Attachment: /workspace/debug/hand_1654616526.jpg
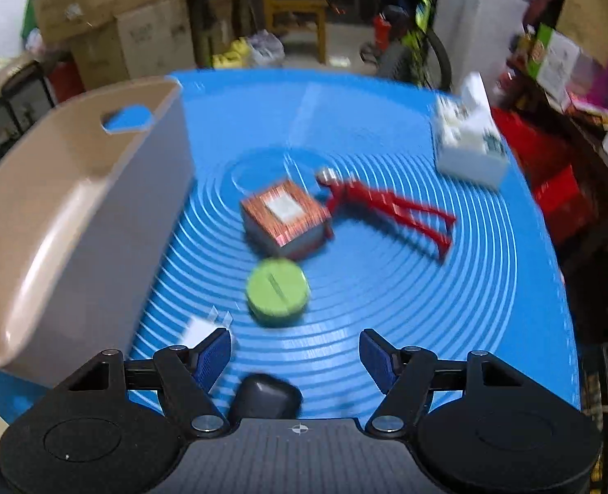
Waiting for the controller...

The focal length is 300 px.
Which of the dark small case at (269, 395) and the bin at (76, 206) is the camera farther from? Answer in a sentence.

Between the dark small case at (269, 395) and the bin at (76, 206), the one lying at greater depth is the bin.

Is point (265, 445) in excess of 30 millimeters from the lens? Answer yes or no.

Yes.

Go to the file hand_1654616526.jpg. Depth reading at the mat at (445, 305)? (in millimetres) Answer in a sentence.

The picture puts the mat at (445, 305) at a depth of 234 millimeters.

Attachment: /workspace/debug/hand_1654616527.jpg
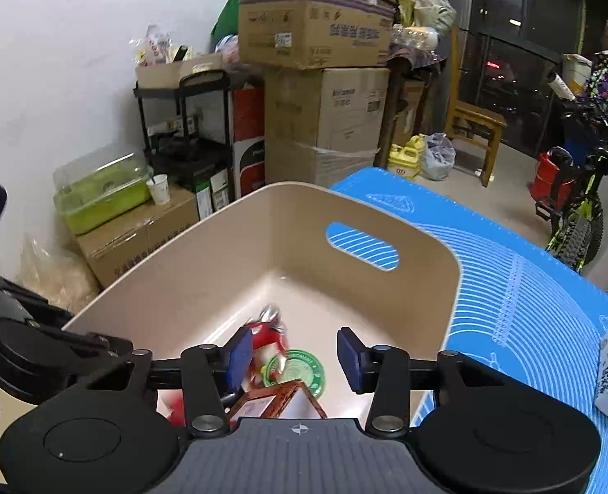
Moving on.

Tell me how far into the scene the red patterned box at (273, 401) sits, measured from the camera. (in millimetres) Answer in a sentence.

Measured from the camera, the red patterned box at (273, 401) is 171 millimeters away.

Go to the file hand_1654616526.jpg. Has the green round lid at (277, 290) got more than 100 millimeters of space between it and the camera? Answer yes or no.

Yes.

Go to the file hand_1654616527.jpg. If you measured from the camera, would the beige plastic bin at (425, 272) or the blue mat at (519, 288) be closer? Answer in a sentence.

From the camera's viewpoint, the closer of the beige plastic bin at (425, 272) and the blue mat at (519, 288) is the beige plastic bin.

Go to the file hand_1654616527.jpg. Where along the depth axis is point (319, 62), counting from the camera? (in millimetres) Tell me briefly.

The distance from the camera to point (319, 62) is 712 millimeters.

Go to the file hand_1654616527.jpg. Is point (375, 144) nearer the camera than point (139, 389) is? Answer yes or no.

No.

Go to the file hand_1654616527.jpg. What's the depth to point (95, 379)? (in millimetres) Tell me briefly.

The z-distance from the camera to point (95, 379) is 64 millimeters.

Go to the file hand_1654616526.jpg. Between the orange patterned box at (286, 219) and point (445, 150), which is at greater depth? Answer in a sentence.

Comparing how far the orange patterned box at (286, 219) and point (445, 150) are from the camera, the farther is point (445, 150).

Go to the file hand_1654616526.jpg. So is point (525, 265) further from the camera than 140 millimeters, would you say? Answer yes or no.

Yes.

